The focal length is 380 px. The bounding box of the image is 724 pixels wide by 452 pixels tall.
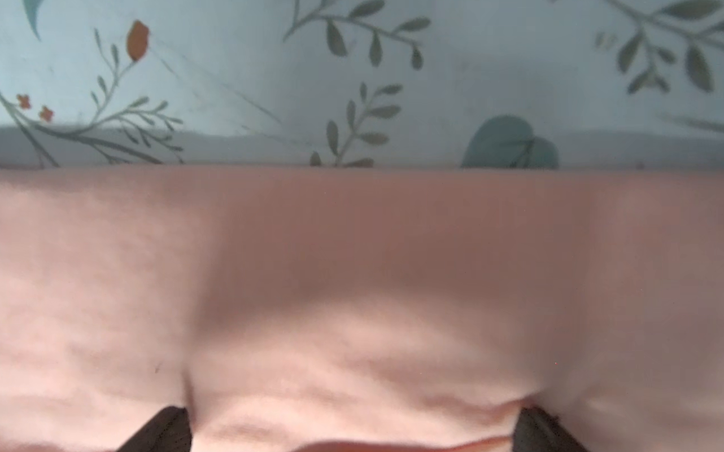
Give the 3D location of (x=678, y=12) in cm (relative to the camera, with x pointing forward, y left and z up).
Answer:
(7.3, -6.1, 3.9)

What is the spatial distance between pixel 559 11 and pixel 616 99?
0.02 m

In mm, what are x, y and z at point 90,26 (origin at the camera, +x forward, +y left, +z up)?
(89, 66, 45)

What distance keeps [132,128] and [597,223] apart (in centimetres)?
11.2

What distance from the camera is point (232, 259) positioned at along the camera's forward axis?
0.316 feet

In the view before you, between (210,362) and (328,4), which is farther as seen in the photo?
(210,362)

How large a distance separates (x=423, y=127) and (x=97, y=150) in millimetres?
84

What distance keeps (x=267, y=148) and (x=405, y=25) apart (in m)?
0.04

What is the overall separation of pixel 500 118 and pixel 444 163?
15 millimetres

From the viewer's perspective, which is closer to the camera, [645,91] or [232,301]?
[645,91]

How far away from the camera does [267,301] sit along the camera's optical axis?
0.317 feet

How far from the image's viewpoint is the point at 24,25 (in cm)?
9.1

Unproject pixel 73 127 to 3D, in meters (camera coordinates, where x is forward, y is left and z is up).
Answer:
(0.096, 0.075, 0.024)

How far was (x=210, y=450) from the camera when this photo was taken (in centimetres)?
11.4

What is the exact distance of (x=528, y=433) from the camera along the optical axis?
94mm

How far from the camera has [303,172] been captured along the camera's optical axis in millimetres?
91

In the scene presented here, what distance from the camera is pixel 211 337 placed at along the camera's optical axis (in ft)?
0.33

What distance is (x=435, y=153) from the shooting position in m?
0.09

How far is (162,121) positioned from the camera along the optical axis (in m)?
0.09

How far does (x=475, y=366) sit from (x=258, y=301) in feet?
0.18
